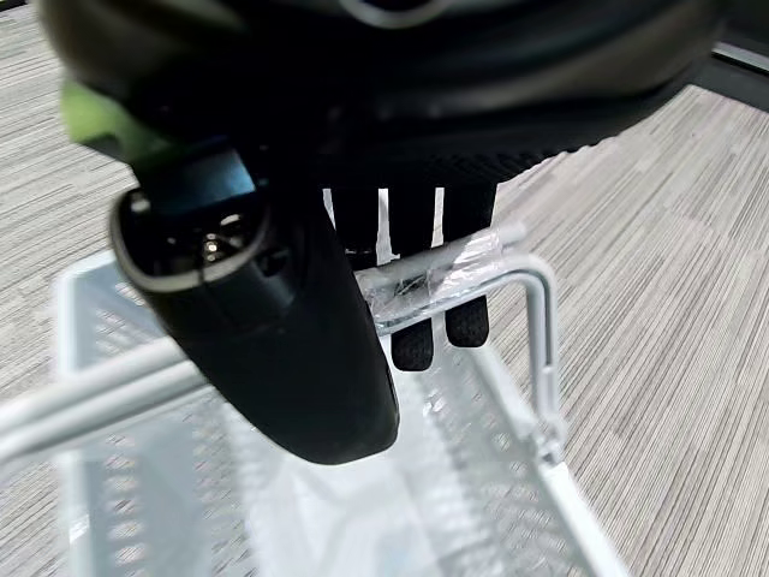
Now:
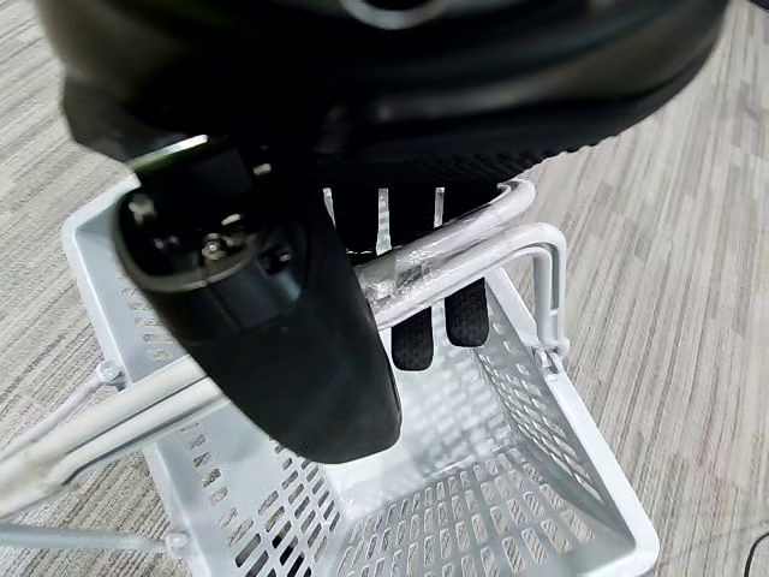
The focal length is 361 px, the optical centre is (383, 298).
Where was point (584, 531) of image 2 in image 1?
out of view
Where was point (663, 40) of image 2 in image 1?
on the gripper
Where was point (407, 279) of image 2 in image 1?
moved
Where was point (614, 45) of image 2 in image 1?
on the gripper
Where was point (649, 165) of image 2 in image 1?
out of view
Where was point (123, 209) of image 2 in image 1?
on the gripper
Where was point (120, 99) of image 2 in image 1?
on the gripper
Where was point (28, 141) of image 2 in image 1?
hidden
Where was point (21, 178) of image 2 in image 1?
hidden
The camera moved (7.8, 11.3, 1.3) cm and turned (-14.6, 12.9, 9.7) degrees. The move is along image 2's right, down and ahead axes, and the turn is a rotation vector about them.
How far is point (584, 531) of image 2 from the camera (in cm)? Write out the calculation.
Match in image 1: out of view, so can't triangulate
Depth by eye: about 22.0 cm
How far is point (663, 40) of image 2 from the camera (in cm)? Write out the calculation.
Match in image 1: it moves with the camera, so can't triangulate
Depth by eye: about 5.0 cm
